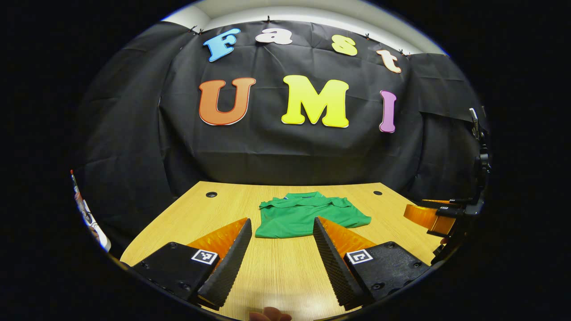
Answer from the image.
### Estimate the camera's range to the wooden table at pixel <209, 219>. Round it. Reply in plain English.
Around 39 cm.

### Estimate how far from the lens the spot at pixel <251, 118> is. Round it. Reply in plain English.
Its depth is about 64 cm.

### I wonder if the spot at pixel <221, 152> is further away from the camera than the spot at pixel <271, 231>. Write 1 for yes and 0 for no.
1

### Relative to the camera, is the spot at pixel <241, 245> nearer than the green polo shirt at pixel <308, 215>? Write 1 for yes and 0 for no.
1

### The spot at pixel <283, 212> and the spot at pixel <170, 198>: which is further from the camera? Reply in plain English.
The spot at pixel <170, 198> sits farther back.

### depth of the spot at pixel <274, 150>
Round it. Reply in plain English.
Looks like 67 cm.

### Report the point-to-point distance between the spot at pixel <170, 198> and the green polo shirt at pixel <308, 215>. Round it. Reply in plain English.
It comes to 78 cm.

